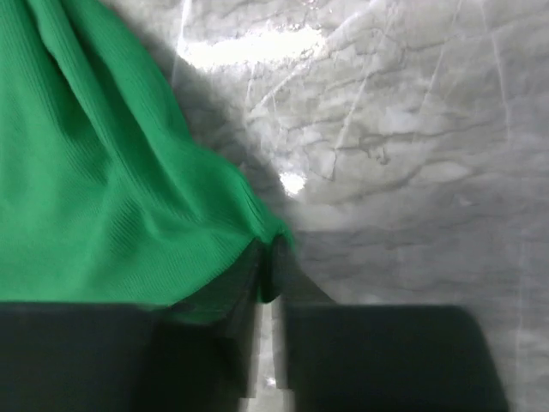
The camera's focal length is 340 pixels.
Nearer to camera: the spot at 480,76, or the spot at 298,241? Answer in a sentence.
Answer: In this photo, of the spot at 480,76 and the spot at 298,241, the one closer to the camera is the spot at 480,76.
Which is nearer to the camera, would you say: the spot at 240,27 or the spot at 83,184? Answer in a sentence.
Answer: Between the spot at 240,27 and the spot at 83,184, the one that comes first in depth is the spot at 240,27.
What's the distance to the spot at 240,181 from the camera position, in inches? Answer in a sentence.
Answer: The spot at 240,181 lies at roughly 5.5 inches from the camera.
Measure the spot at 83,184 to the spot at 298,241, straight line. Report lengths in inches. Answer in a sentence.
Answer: The real-world distance between the spot at 83,184 and the spot at 298,241 is approximately 4.1 inches.
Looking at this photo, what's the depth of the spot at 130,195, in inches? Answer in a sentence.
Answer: Relative to the camera, the spot at 130,195 sits at a depth of 6.0 inches.
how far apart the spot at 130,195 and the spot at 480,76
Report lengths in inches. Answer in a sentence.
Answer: The spot at 480,76 lies at a distance from the spot at 130,195 of about 5.7 inches.
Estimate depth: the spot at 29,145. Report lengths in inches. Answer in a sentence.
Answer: The spot at 29,145 has a depth from the camera of 6.3 inches.
